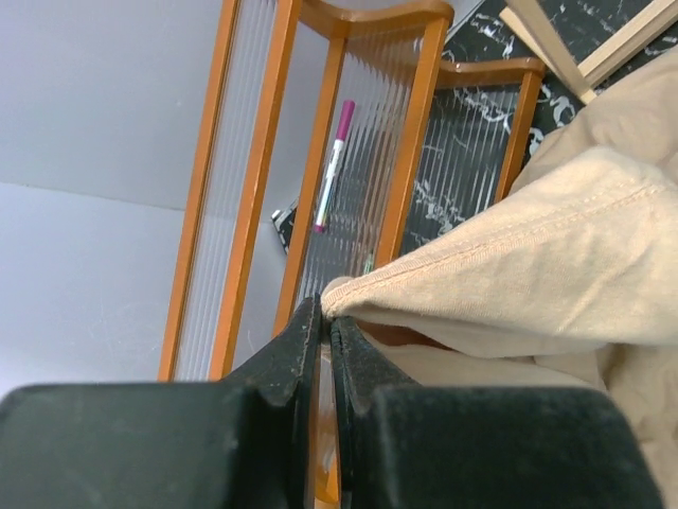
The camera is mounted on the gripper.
Need to know the nearer one: pixel [397, 167] or pixel [402, 288].
Answer: pixel [402, 288]
how far away is pixel [502, 46] from the camera in this shot
Measure in mm. Digits only.
Answer: 491
Can you tell if pixel [566, 299] is closer to the camera than pixel [253, 202]?
Answer: yes
Which is the closer of the two, pixel [221, 68] or pixel [130, 85]?
Answer: pixel [221, 68]
How far does pixel [566, 299] sit from pixel [397, 167] (mm)? Digits only.
Answer: 256
Between pixel [221, 68] and pixel [502, 46], how far is it (mm)? Digits only.
Answer: 339
